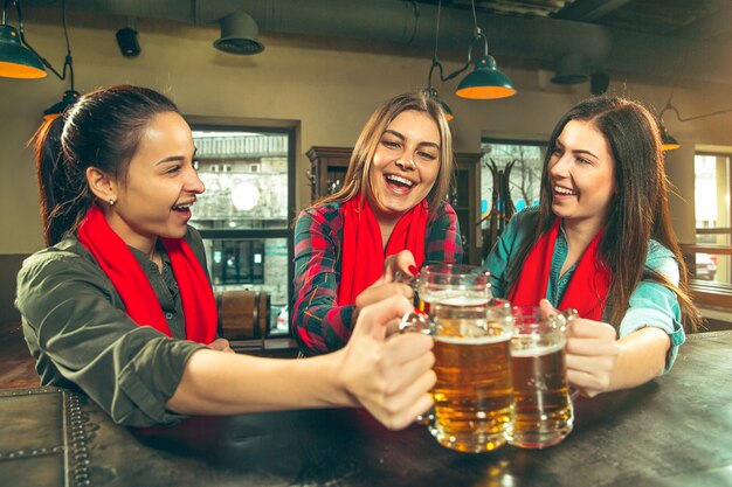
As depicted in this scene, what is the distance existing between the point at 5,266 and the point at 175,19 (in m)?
2.51

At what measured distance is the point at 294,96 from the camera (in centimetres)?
512

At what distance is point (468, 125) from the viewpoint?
5605 mm

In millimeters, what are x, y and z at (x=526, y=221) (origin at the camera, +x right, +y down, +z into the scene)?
(588, -81, 2002)

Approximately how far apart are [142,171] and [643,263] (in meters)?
1.39

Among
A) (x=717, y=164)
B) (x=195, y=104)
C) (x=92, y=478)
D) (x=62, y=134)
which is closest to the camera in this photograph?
(x=92, y=478)

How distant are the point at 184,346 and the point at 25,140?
4542mm

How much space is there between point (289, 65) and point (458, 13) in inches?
63.2

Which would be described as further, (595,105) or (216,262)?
(216,262)

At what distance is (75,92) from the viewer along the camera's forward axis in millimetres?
3977

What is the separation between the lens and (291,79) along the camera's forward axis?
5.11m

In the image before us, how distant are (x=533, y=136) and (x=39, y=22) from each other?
4.81m

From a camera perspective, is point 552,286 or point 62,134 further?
point 552,286

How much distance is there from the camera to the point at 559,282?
1.79 meters

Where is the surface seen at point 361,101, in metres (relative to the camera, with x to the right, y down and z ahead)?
(-0.04, -1.38, 5.30)

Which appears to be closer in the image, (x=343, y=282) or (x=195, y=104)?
(x=343, y=282)

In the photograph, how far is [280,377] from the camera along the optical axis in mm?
826

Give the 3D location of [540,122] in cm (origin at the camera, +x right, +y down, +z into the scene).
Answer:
(188, -130, 587)

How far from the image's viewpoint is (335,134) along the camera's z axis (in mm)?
5223

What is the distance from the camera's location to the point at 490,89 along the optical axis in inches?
147

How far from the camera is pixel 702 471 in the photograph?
771mm

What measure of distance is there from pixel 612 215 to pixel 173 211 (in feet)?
4.37

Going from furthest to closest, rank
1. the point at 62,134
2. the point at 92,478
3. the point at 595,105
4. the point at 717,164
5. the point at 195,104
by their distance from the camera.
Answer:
the point at 717,164
the point at 195,104
the point at 595,105
the point at 62,134
the point at 92,478
